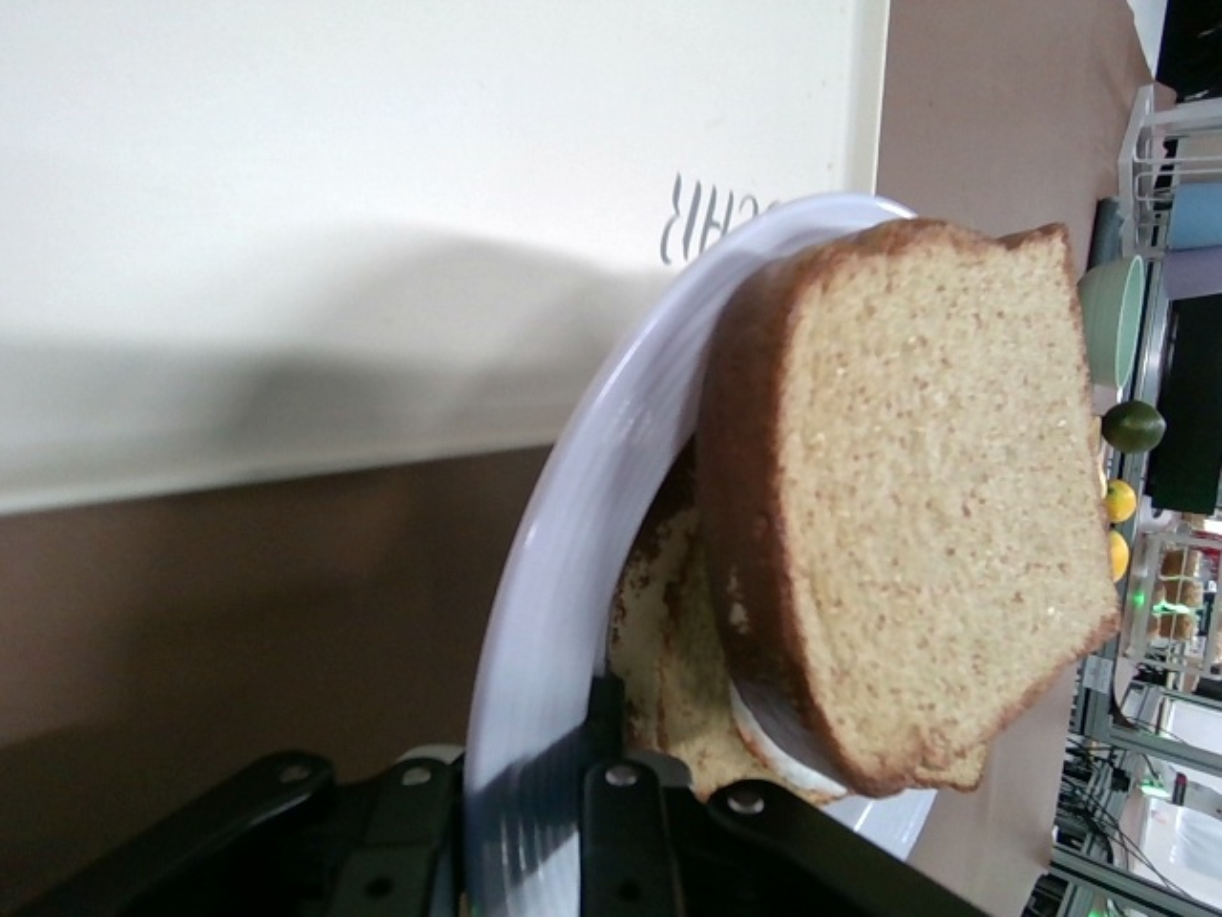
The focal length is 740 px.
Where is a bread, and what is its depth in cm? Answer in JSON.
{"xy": [898, 463], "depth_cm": 14.0}
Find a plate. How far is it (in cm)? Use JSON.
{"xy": [621, 440], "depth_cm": 12.5}
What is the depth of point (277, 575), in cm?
16.3
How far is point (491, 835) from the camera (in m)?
0.095
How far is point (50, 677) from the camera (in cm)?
13.3
